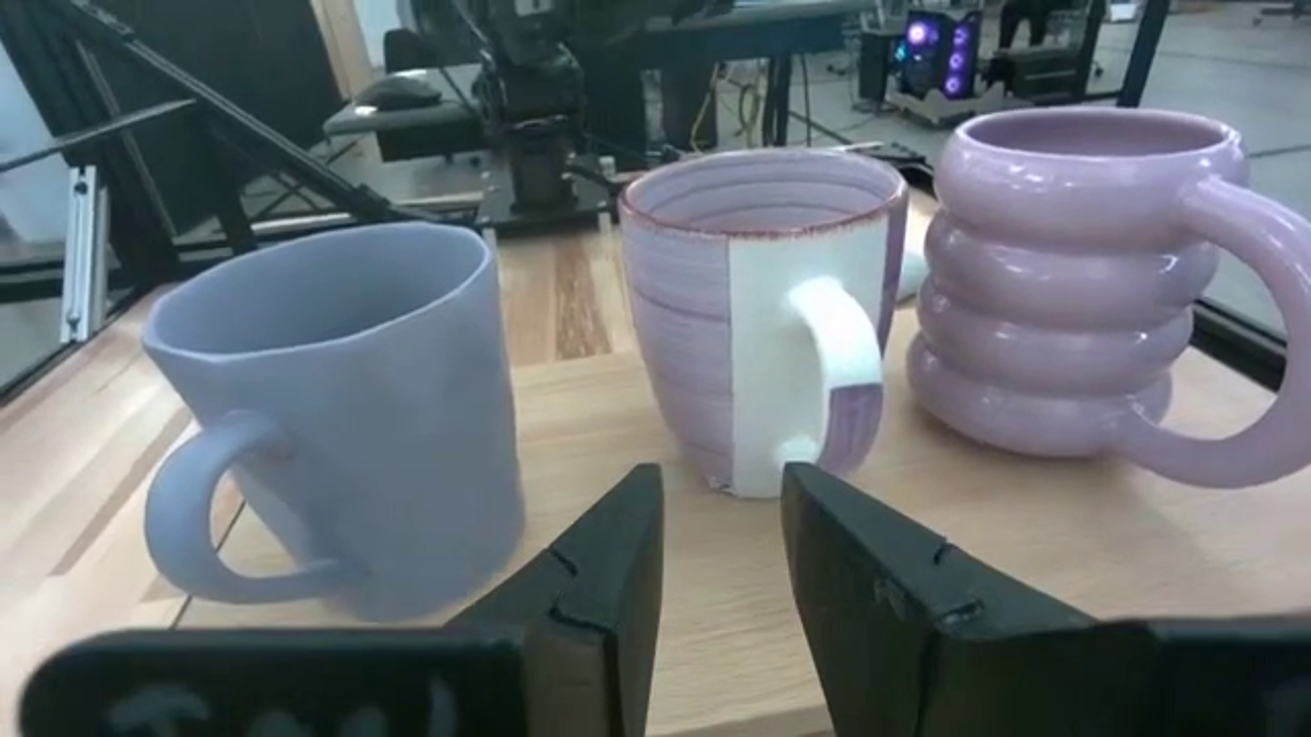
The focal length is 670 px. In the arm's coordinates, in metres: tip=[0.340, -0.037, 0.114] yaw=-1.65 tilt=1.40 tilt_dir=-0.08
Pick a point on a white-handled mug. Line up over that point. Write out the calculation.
White-handled mug: at (763, 336)
Going straight down, the gripper lands: below the image
Error right in the image ~ 0.017 m
Error up in the image ~ 0.075 m
Image right, in the arm's axes = (cos(yaw), sin(yaw)) = (cos(-1.65), sin(-1.65)) = (-0.079, -0.997)
Image up, in the arm's axes = (-sin(yaw), cos(yaw)) = (0.997, -0.079)
Move = error right * image right + error up * image up = 0.017 * (-0.079, -0.997) + 0.075 * (0.997, -0.079) = (0.073, -0.023) m
Goal = tip + move = (0.340, -0.037) + (0.073, -0.023) = (0.413, -0.060) m
Distance to move = sqrt(0.073**2 + (-0.023)**2) = 0.077 m
Lined up before the move (within 0.02 m)? 0.077 >= 0.02, so no
